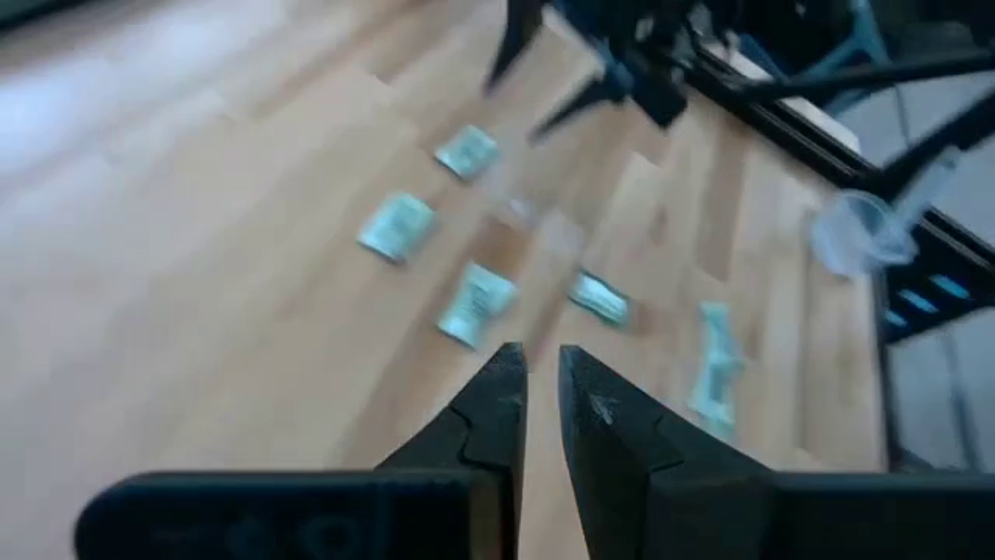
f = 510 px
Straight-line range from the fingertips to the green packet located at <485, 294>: 24.9 cm.
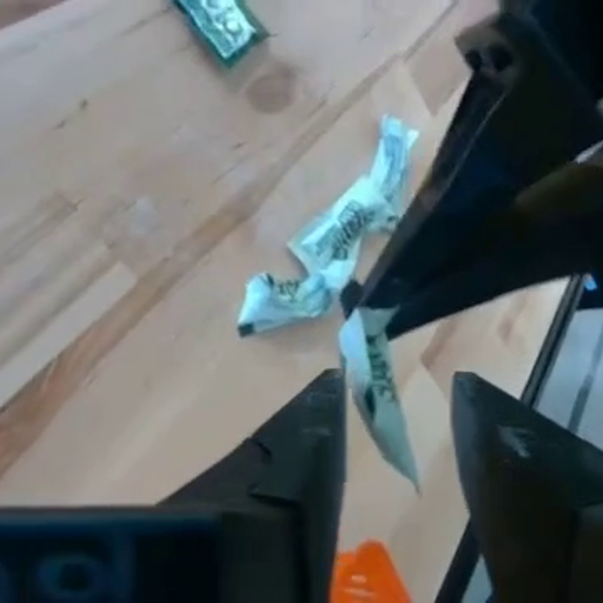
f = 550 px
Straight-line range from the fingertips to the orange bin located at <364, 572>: 10.6 cm.
